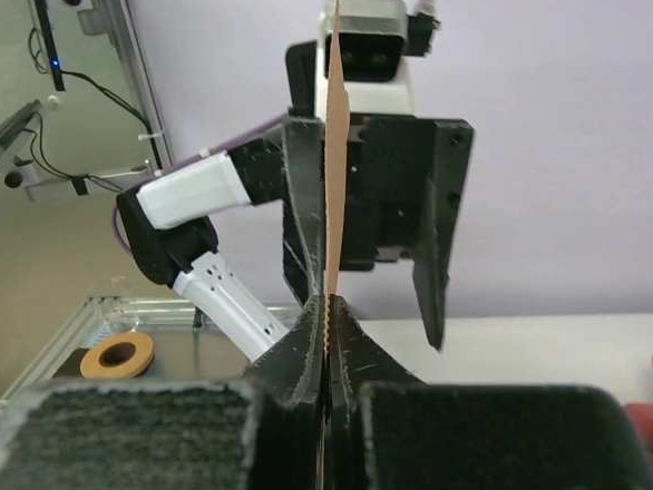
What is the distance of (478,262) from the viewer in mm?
814

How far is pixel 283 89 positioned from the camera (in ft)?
2.220

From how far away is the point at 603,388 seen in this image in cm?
65.8

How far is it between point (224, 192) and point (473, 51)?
0.446 metres

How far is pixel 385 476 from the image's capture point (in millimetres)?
30

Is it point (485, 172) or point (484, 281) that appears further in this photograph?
point (484, 281)

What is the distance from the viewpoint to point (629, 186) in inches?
28.23

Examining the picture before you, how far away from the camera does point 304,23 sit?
2.059ft

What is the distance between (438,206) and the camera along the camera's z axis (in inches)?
9.28

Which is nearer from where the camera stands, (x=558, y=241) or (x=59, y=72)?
(x=59, y=72)

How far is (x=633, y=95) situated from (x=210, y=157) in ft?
2.071

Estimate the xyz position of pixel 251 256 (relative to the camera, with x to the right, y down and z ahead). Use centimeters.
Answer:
(-14.8, 2.3, 86.2)

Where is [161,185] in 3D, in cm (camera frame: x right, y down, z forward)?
(-17.6, -6.3, 46.5)

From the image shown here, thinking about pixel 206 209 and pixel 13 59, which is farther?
pixel 13 59

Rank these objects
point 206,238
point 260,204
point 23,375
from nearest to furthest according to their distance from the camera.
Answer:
point 260,204
point 206,238
point 23,375

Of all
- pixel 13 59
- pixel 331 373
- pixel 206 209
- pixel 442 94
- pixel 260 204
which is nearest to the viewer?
pixel 331 373

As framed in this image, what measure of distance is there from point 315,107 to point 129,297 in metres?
0.772

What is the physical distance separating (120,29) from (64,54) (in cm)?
12.2

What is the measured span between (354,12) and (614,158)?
0.658m

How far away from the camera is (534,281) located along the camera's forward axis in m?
0.821

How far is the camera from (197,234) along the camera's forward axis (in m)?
0.528

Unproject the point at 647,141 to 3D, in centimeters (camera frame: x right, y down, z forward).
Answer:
(50.7, -16.2, 67.9)

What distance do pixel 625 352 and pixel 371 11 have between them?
0.750 metres
